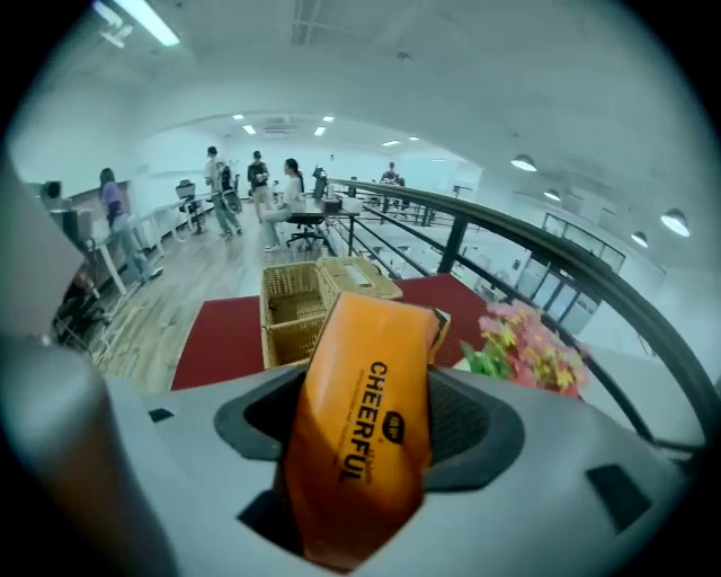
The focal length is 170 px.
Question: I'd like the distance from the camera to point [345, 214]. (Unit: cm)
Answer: Point [345, 214] sits about 146.3 centimeters away.

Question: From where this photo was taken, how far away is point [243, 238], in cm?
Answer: Depth: 268.8 centimeters.

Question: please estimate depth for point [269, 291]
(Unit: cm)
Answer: Close to 35.9 centimeters.

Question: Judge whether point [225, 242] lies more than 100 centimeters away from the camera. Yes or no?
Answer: Yes.

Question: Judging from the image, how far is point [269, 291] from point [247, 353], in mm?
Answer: Best guess: 144 millimeters.

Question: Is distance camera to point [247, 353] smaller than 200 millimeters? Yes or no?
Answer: No.

